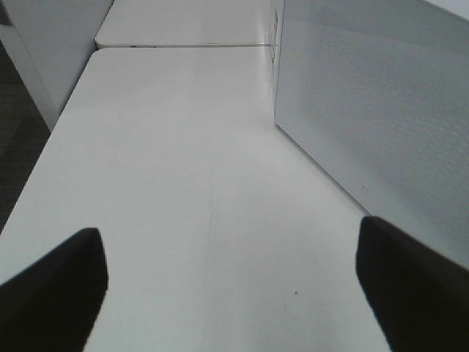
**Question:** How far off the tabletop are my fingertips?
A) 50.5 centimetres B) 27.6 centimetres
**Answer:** B)

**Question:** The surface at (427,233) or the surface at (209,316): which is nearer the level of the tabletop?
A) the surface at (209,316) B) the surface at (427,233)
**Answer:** A)

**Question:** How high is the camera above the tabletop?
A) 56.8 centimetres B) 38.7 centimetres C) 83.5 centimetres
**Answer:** B)

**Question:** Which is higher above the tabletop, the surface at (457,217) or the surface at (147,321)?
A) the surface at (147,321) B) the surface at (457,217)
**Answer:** B)

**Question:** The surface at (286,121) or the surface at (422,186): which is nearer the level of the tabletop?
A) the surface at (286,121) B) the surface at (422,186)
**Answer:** A)

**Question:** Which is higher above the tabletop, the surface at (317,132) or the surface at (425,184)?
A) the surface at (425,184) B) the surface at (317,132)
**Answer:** A)

